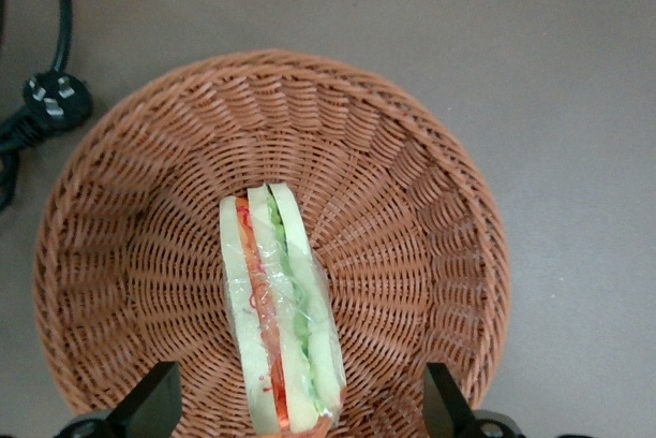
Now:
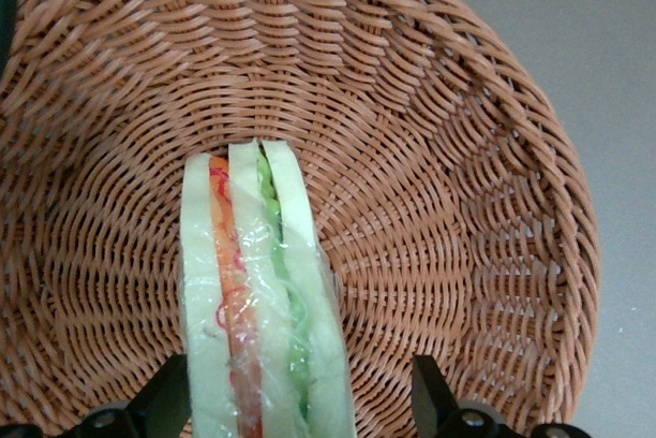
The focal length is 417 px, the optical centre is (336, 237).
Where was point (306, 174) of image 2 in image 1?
[302, 203]
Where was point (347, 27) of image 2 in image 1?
[320, 103]
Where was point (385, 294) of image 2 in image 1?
[366, 282]
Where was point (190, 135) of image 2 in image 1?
[220, 183]
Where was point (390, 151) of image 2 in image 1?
[360, 181]
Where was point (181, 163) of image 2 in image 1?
[216, 203]
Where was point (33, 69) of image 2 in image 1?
[119, 154]
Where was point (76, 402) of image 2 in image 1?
hidden
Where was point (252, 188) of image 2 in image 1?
[265, 218]
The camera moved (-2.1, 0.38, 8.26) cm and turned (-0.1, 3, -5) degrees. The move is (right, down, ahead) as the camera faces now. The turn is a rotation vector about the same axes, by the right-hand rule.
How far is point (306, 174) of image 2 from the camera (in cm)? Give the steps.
Same point in image 1: (302, 203)
Lens distortion: small
With the camera's turn undone = (302, 203) rotated by (0.1, -3, 5) degrees = (283, 198)
Disparity in y = 198 - 174 = 24 px
Pixels from centre = 198 - 237 = -39 px
Depth = (focal length · move down - pixels from centre · move ahead) / disparity = (417 · 0.38 - (-39) · 8.26) / 24 = (158.46 - (-322.14)) / 24 = 480.6 / 24 = 20.0 cm
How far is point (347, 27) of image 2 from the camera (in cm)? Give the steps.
Same point in image 1: (320, 103)
Lens distortion: small
With the camera's turn undone = (320, 103) rotated by (0.1, -3, 5) degrees = (310, 100)
Disparity in y = 100 - 27 = 73 px
Pixels from centre = 100 - 237 = -137 px
Depth = (focal length · move down - pixels from centre · move ahead) / disparity = (417 · 0.38 - (-137) · 8.26) / 73 = (158.46 - (-1131.62)) / 73 = 1290.08 / 73 = 17.7 cm
